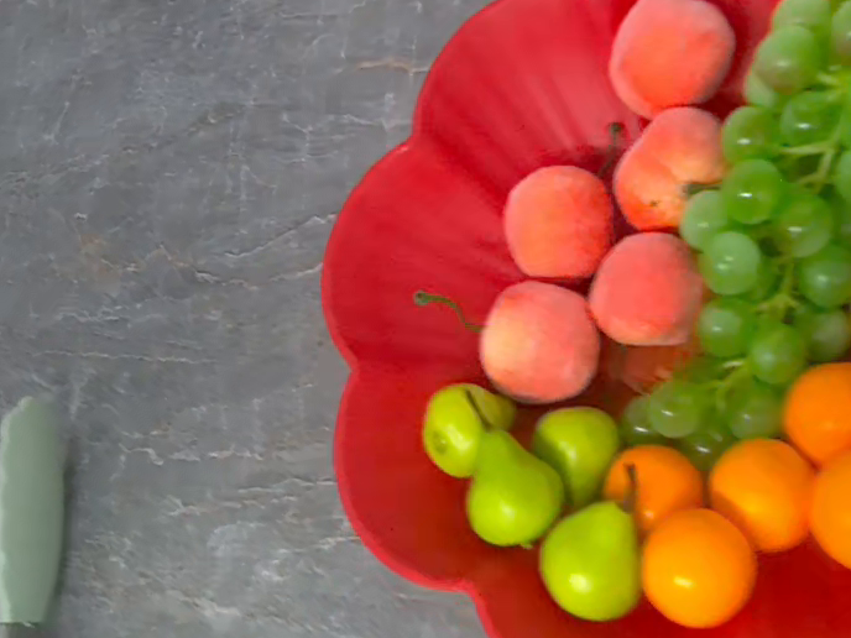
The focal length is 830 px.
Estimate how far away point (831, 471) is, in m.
0.237
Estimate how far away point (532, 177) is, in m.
0.301
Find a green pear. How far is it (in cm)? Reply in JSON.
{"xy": [517, 487], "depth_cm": 26.2}
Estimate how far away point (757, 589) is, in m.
0.249
